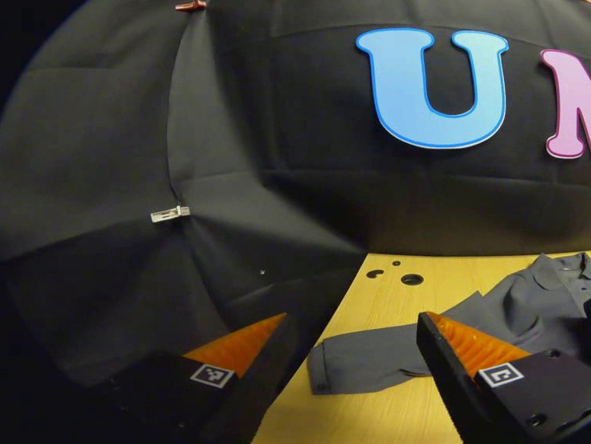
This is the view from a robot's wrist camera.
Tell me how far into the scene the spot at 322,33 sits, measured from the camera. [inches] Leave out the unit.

15.5

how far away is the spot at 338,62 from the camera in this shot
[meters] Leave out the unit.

0.416

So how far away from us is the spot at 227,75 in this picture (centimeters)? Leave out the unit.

52.9

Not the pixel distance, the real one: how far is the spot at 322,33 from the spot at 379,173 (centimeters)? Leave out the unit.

39.4

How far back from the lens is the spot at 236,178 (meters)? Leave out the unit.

0.622

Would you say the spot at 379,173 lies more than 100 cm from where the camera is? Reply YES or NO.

NO

